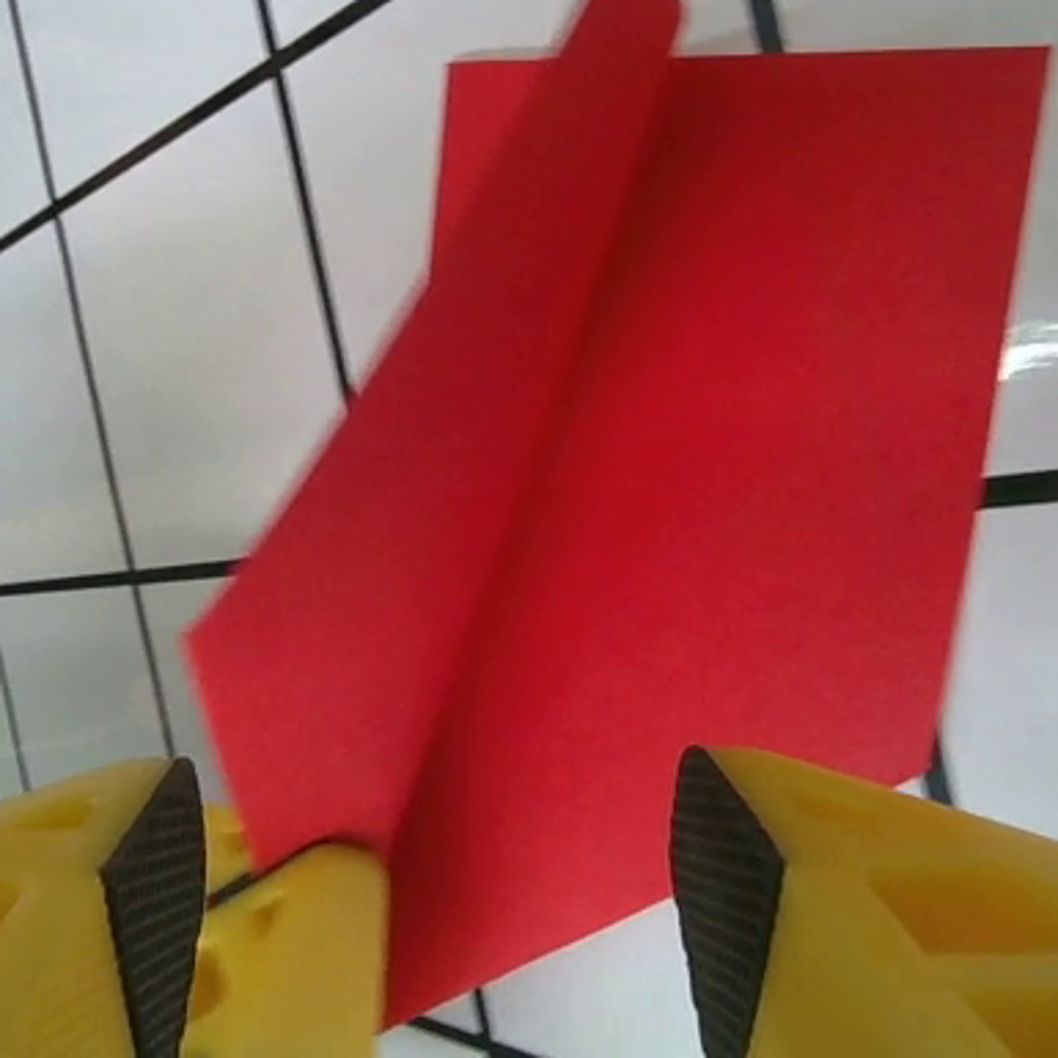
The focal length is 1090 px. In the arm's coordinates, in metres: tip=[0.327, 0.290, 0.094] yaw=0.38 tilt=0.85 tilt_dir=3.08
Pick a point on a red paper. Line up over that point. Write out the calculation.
Red paper: at (638, 507)
Spot straight below the gripper: (854, 599)
Error right in the image: about -0.033 m
Error up in the image: about 0.008 m
Image right, in the arm's axes = (cos(yaw), sin(yaw)) = (cos(0.38), sin(0.38)) = (0.929, 0.371)
Image up, in the arm's axes = (-sin(yaw), cos(yaw)) = (-0.371, 0.929)
Move = error right * image right + error up * image up = -0.033 * (0.929, 0.371) + 0.008 * (-0.371, 0.929) = (-0.034, -0.005) m
Goal = tip + move = (0.327, 0.290) + (-0.034, -0.005) = (0.293, 0.285) m
Distance to move = sqrt((-0.034)^2 + (-0.005)^2) = 0.034 m
Lined up before the move (within 0.02 m)? 0.034 >= 0.02, so no
